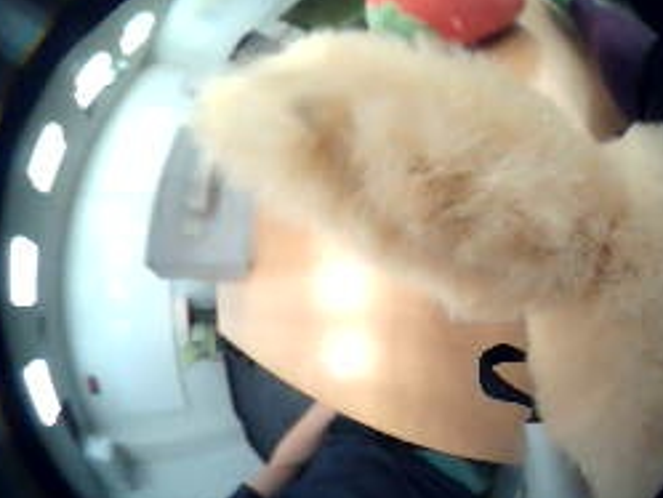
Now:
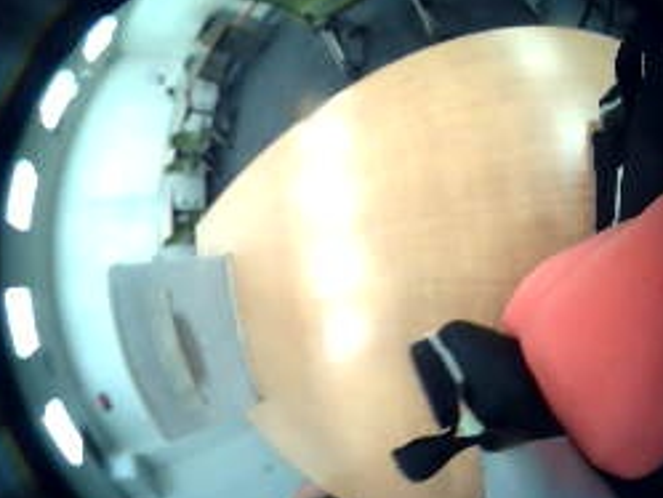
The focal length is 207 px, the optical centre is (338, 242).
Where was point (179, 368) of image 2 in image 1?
[198, 189]
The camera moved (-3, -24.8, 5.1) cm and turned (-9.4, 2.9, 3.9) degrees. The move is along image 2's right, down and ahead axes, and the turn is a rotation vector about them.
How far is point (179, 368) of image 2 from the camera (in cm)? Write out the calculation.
In image 1: (198, 189)
Lens distortion: too large to triangulate
Depth ≈ 17.6 cm
